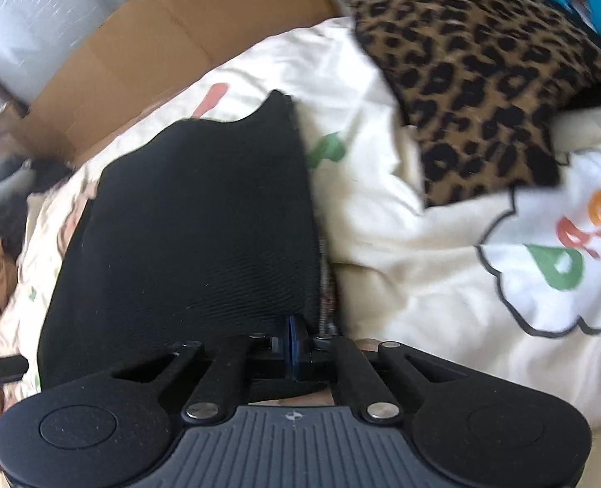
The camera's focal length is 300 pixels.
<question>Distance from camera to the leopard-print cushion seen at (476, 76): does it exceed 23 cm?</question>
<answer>No.</answer>
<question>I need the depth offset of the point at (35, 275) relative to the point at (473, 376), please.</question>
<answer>33.0 cm farther.</answer>
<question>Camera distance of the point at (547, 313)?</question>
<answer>It's about 11.2 cm away.</answer>
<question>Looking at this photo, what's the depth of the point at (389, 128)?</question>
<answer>I'd estimate 19.9 cm.</answer>
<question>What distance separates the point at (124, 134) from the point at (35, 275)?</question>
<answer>Somewhere around 30.6 cm.</answer>
